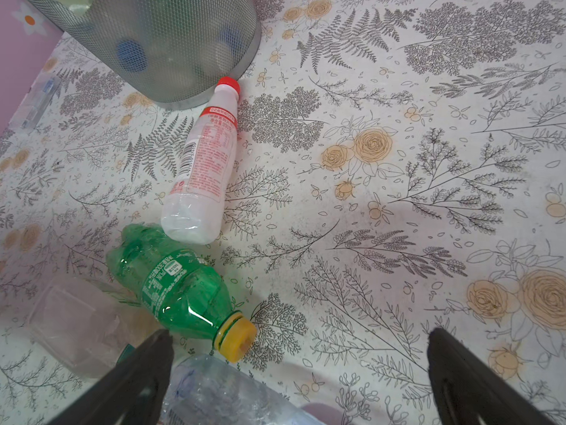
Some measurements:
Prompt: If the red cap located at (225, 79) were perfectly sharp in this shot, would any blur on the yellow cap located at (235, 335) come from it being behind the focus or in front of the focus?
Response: In front of the focus.

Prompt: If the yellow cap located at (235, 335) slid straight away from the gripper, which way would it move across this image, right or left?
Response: Left.

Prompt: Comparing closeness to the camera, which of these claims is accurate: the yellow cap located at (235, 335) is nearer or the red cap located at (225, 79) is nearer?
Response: The yellow cap is nearer.

